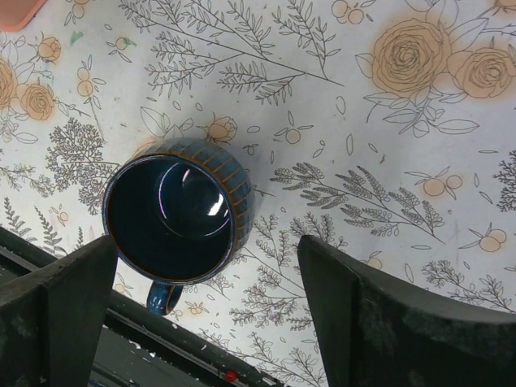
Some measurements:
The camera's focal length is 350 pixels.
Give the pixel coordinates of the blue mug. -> (177, 210)
